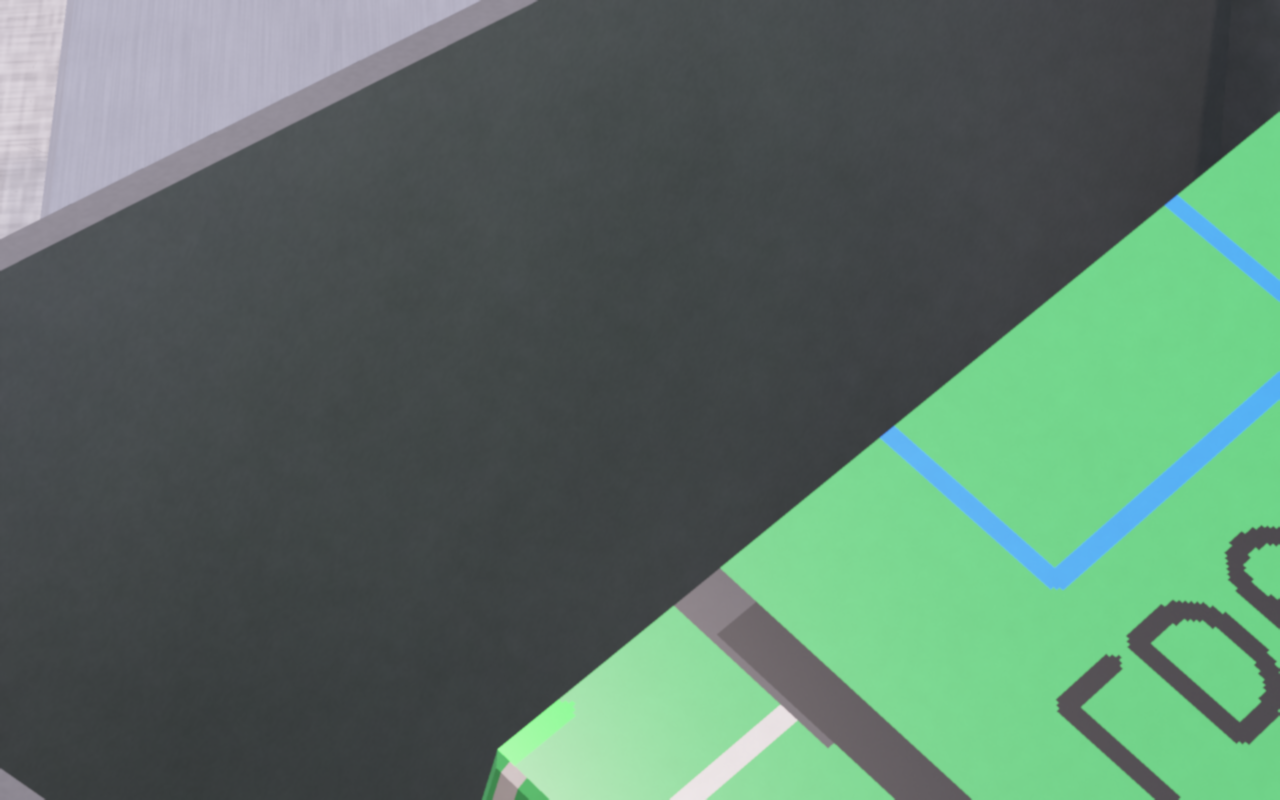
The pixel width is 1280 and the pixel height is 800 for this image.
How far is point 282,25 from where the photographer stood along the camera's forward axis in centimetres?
75.4

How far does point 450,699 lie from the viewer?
43.5cm

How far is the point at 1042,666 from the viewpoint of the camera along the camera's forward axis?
0.292 m

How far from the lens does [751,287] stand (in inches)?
17.64

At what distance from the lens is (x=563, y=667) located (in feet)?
1.475

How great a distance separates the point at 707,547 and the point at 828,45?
0.217 ft

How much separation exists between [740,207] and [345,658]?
0.073 m

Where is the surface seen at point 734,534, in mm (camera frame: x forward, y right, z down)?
(466, 12, 17)

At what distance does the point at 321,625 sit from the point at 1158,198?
0.509 ft

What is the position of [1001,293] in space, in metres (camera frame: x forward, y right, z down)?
(0.491, 0.048, -0.014)

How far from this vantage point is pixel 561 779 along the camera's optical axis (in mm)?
279

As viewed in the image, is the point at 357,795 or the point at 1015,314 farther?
the point at 1015,314

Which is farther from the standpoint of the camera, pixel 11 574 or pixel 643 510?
pixel 643 510

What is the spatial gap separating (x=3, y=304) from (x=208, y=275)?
0.027 metres

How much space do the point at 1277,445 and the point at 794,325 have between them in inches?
6.04

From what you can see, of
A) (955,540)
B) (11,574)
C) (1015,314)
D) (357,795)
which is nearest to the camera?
(955,540)

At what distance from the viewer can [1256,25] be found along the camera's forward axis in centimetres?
50.4

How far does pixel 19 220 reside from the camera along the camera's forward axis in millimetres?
2215

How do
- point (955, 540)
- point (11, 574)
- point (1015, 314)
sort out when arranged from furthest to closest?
point (1015, 314) → point (11, 574) → point (955, 540)

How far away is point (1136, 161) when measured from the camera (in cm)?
50.3

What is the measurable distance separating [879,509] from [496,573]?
0.458 ft

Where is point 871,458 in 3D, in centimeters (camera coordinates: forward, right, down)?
(30.1, 1.9, 0.5)
